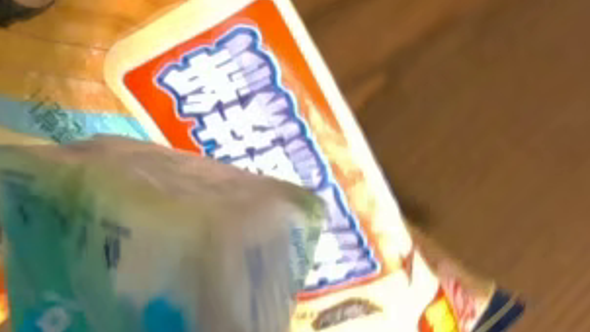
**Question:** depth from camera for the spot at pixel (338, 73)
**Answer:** 25.2 centimeters

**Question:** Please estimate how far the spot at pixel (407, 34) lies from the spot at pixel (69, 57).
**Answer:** 16.1 centimeters

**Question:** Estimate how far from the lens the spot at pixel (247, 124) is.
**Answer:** 16.1 centimeters

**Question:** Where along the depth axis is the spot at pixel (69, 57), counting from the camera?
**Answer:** 14.6 centimeters

